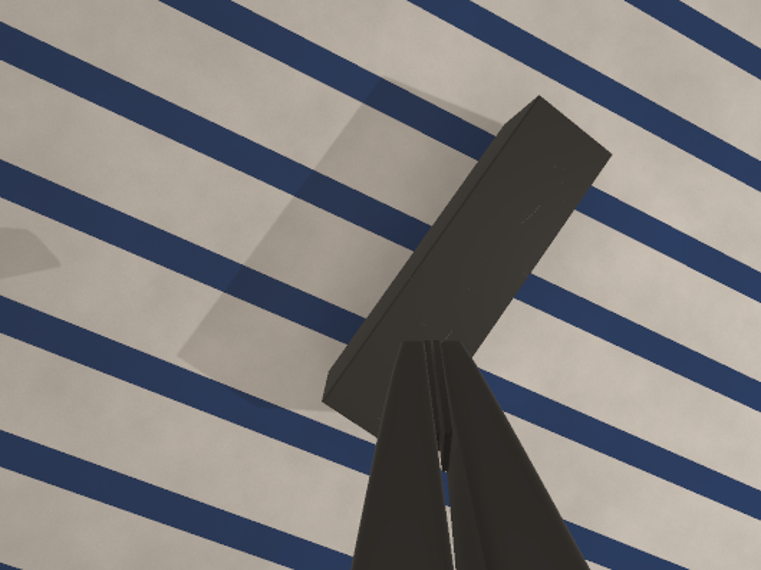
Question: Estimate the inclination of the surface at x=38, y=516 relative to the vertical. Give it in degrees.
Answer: 90

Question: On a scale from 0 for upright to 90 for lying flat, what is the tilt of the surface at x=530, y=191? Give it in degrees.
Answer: 90

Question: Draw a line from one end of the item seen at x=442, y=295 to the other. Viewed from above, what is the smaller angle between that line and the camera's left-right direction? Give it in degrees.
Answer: 54

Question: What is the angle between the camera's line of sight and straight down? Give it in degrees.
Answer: 6

